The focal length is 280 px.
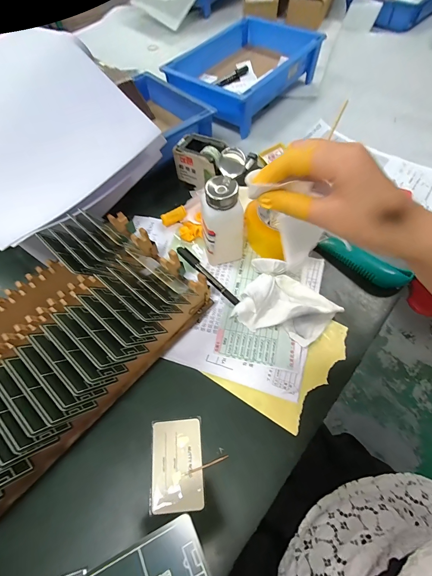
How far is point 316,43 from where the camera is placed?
58.5cm

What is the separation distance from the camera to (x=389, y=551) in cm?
29.3

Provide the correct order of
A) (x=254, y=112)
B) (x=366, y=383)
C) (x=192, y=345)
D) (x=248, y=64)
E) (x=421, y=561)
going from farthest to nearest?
1. (x=366, y=383)
2. (x=248, y=64)
3. (x=254, y=112)
4. (x=192, y=345)
5. (x=421, y=561)

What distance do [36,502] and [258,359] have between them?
0.282m

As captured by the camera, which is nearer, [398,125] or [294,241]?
[294,241]

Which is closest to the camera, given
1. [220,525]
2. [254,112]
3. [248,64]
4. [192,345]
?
[220,525]

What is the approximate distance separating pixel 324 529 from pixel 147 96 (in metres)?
0.788

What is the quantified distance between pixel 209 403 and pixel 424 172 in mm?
534

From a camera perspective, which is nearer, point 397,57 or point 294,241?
point 294,241

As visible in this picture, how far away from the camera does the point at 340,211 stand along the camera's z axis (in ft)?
0.720

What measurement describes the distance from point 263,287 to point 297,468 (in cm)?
29.3

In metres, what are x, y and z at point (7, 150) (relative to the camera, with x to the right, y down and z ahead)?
(-0.302, -0.200, 0.400)

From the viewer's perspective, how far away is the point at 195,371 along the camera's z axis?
0.345 m

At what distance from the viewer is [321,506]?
367mm

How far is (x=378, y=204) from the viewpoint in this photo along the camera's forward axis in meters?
0.208

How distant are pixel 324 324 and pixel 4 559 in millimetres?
426

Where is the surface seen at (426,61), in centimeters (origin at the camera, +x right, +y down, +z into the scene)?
(50.0, -53.8, 66.9)

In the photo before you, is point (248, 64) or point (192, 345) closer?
point (192, 345)

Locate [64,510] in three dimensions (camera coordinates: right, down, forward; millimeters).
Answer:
(-158, 231, 281)

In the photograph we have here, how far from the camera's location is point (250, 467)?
0.299 meters

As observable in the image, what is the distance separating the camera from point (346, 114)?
0.614m

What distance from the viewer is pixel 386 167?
52.0cm

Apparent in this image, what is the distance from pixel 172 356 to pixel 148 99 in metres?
0.543
